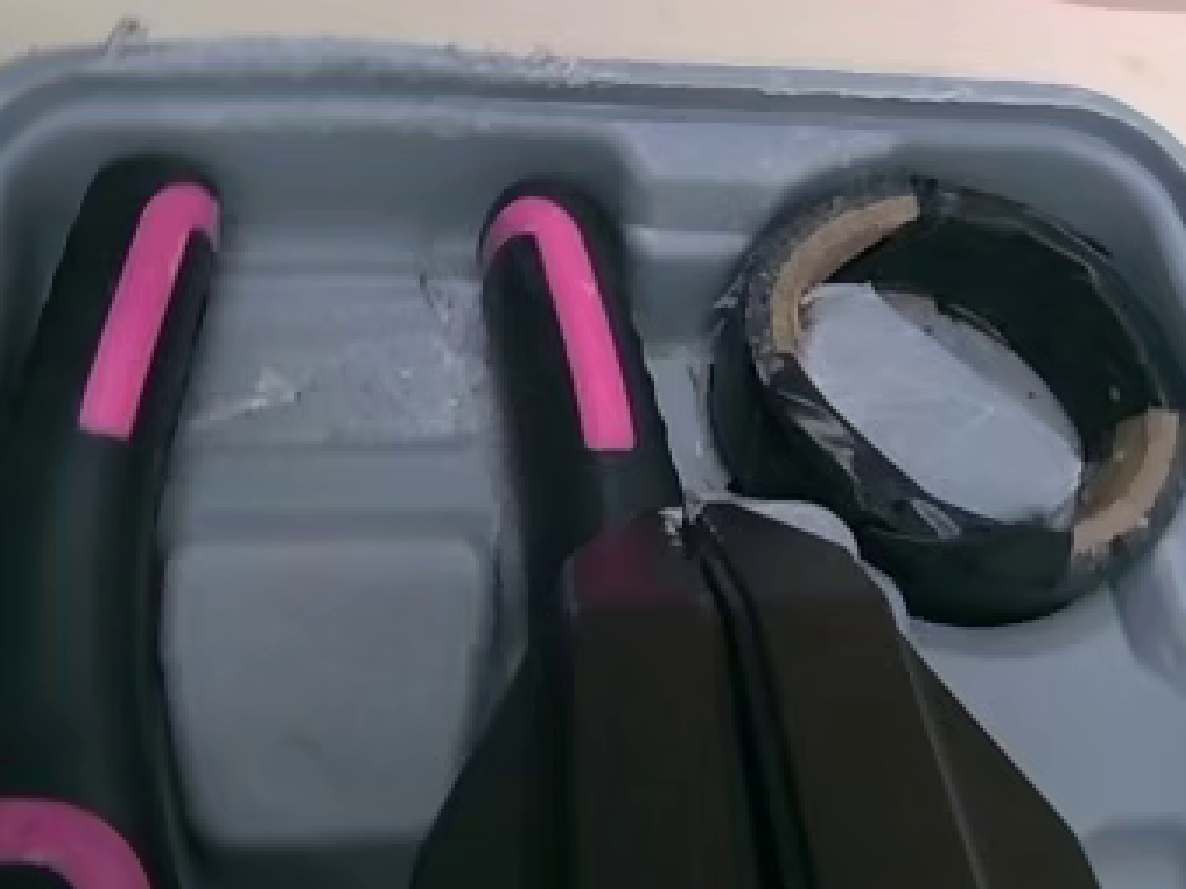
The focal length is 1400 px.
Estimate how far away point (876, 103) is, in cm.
14.0
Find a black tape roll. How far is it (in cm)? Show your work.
Location: (984, 260)
Opposite edges: (753, 256), (1157, 533)
Apparent size = √((1157 - 753)² + (533 - 256)²) = 490 px
True size ≈ 4.5 cm
Depth = focal length · true size / apparent size = 1400 · 4.5 / 490 = 12.9 cm
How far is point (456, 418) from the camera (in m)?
0.129
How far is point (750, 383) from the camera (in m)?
0.128
